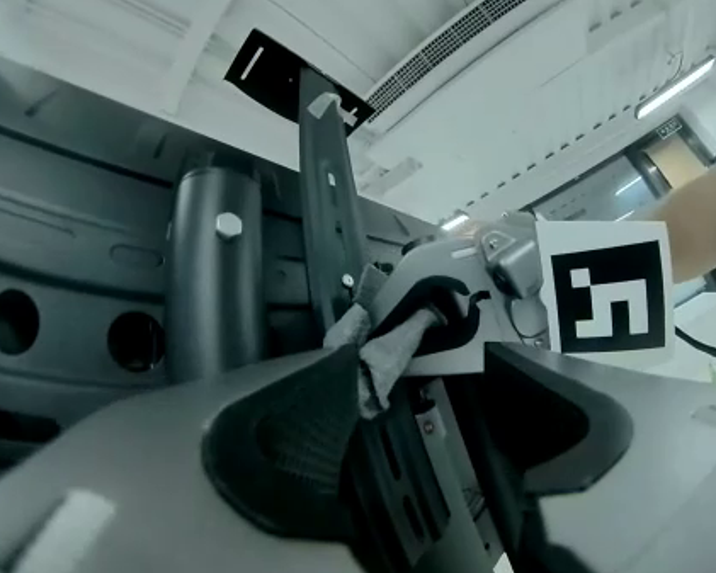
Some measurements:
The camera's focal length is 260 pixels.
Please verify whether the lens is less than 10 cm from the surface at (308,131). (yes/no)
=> No.
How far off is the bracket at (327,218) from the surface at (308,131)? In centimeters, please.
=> 11.6
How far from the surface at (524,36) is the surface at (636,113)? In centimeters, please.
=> 171.4
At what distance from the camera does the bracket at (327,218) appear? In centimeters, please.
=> 24.0
